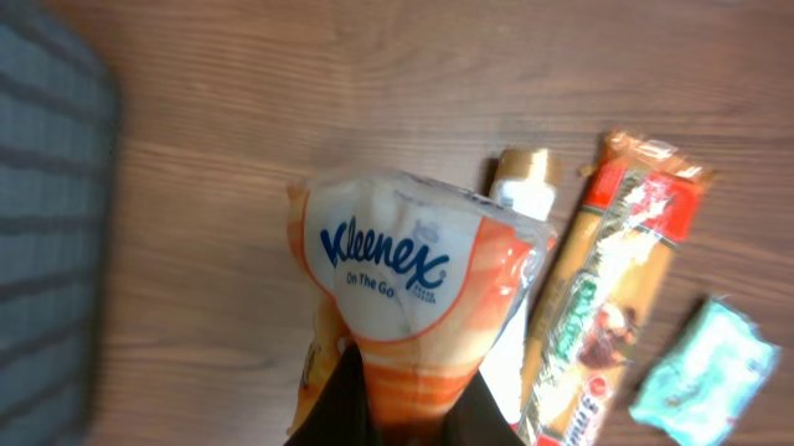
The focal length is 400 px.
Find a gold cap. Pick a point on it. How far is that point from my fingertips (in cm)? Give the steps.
Where the fingertips would meet: pixel (394, 366), depth ≈ 9.5 cm
Gold cap: pixel (525, 165), depth ≈ 30.6 cm
Ahead = object depth − fingertip depth = 30.6 − 9.5 = 21.1 cm
Right of the fingertips ≈ 9.7 cm
Down from the fingertips ≈ -7.9 cm
Distance = √(ahead² + right² + down²) = √(21.1² + 9.7² + (-7.9)²) = 24.5 cm
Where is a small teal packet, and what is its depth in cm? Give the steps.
Location: (701, 384)
Opposite edges: (668, 353), (745, 406)
Size in the image = √((745 − 668)² + (406 − 353)²) = 93 px
True size ≈ 7.7 cm
Depth = focal length × true size / size in the image = 400 × 7.7 / 93 = 33.1 cm
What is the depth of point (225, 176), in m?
0.339
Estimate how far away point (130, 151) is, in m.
0.335
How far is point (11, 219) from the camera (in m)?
0.217
